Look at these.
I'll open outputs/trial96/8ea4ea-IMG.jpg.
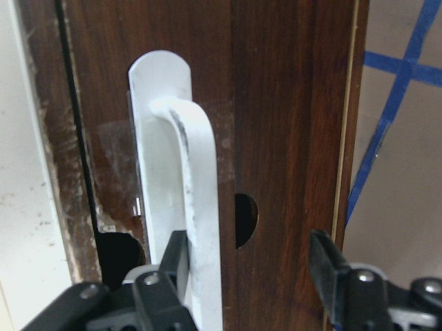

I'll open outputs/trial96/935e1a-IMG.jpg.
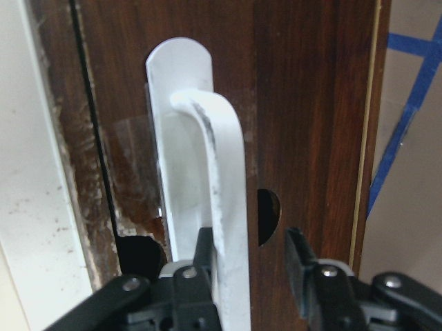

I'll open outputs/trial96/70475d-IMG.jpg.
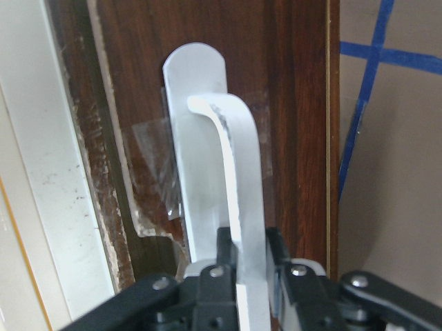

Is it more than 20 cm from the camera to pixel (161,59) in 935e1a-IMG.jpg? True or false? false
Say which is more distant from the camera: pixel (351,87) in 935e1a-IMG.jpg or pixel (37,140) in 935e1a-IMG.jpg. pixel (351,87) in 935e1a-IMG.jpg
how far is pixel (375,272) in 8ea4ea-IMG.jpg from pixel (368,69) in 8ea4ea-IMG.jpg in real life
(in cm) approx. 16.5 cm
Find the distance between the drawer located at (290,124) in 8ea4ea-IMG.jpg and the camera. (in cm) approx. 20.5 cm
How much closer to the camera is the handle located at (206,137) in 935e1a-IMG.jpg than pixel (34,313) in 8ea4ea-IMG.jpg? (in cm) 3.3 cm
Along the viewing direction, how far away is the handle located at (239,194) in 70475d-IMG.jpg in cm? approx. 12.4 cm
